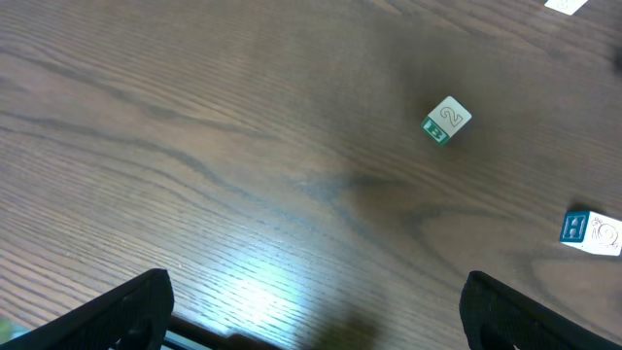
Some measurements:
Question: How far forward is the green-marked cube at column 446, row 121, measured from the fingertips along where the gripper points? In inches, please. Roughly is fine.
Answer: 9

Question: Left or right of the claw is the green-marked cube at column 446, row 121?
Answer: right

